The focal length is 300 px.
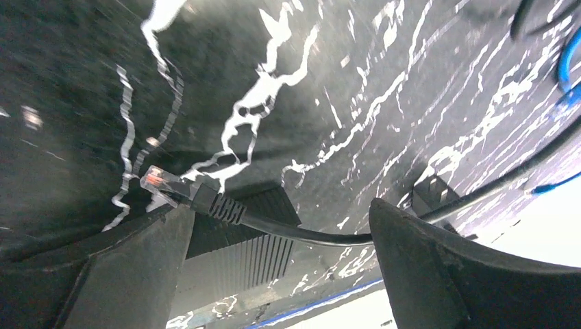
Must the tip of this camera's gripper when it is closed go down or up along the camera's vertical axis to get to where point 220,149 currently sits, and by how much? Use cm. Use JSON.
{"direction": "up", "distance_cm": 2.6}

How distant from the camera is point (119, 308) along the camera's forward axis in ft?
0.275

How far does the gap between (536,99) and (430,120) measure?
0.135 m

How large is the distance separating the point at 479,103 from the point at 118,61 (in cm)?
23.0

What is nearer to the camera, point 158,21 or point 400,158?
point 158,21

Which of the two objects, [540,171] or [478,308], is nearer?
[478,308]

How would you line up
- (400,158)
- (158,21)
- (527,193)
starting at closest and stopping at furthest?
(158,21) → (400,158) → (527,193)

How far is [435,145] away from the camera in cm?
23.0

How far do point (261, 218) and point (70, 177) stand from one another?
0.254ft

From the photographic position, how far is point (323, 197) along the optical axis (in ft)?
0.686

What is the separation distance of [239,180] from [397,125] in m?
0.104

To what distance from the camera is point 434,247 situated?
3.36 inches

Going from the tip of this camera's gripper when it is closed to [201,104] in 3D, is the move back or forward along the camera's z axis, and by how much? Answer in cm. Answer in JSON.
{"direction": "back", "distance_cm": 3.4}

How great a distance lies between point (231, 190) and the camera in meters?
0.160

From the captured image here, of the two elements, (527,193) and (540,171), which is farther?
(527,193)

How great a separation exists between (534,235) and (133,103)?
868 millimetres

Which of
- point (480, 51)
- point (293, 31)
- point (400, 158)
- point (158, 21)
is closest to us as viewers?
point (158, 21)

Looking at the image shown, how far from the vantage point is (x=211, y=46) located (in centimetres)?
10.1

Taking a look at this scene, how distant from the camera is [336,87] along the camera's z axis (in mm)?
140

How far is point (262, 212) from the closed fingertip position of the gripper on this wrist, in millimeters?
20

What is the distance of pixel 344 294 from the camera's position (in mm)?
448

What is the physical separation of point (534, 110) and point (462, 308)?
0.941 ft

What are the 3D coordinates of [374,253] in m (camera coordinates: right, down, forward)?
(0.110, 0.106, 0.364)

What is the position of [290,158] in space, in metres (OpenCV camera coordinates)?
(0.003, -0.005, 0.162)

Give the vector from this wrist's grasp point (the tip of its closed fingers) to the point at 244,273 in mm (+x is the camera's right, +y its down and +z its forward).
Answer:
(-22, 45, 26)

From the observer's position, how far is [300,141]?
0.156 meters

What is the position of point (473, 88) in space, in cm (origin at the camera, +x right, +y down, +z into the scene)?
(12.6, -5.2, 19.6)
